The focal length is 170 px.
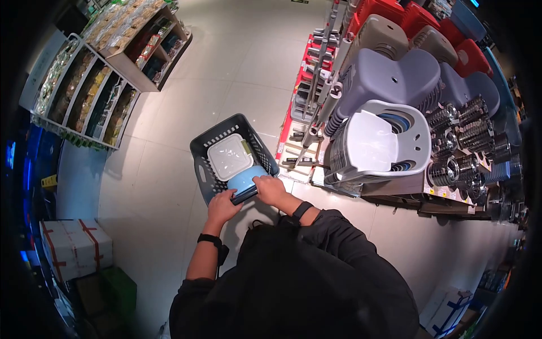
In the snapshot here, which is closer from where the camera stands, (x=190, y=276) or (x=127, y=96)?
(x=190, y=276)

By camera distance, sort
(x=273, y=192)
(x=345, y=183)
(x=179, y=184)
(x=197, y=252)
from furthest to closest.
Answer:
1. (x=179, y=184)
2. (x=345, y=183)
3. (x=273, y=192)
4. (x=197, y=252)

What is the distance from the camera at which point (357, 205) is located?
128.5cm

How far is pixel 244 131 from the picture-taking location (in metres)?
1.10

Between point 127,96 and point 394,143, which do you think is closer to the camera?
point 394,143

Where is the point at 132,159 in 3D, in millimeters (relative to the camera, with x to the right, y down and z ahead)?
(-1432, -80, 1365)

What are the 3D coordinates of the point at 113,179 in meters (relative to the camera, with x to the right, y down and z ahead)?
(-1.802, 0.144, 1.356)

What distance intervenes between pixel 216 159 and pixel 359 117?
2.856ft

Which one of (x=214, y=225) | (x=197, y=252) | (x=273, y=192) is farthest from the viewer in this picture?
(x=273, y=192)

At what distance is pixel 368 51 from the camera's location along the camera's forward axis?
0.71 metres

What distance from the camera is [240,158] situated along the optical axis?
1064 mm

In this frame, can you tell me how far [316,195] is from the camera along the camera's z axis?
1320 millimetres

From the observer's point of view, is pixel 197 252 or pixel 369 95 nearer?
pixel 197 252

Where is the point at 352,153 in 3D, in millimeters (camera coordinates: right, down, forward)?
(358, -60, 703)

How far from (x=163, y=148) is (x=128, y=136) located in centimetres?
54.5

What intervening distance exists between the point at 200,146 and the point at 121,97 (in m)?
1.35

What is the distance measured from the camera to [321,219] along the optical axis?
374 millimetres

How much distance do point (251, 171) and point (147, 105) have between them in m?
1.43

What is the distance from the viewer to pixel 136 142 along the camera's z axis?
1403 mm

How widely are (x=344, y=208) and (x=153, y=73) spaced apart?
7.334 ft

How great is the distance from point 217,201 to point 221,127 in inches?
23.60

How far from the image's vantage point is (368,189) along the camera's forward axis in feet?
3.77

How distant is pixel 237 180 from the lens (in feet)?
3.43
